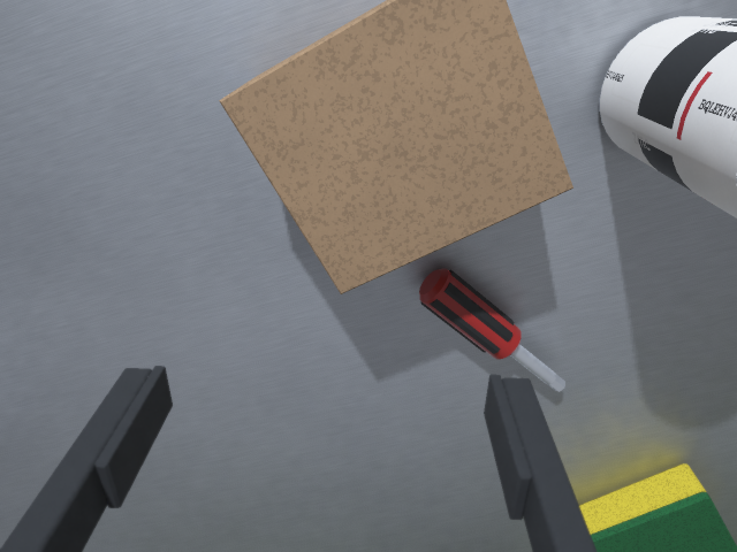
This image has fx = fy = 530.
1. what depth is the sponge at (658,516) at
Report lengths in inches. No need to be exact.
14
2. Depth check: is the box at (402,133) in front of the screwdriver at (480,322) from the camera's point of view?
yes
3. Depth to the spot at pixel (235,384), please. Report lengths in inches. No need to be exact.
14
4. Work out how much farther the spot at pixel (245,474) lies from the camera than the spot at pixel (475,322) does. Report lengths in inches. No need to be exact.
4
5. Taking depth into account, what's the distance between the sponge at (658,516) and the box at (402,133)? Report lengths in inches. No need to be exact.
13
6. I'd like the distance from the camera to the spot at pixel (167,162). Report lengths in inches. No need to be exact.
11
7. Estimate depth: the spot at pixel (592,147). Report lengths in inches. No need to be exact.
11
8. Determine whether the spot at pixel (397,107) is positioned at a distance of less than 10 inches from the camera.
yes
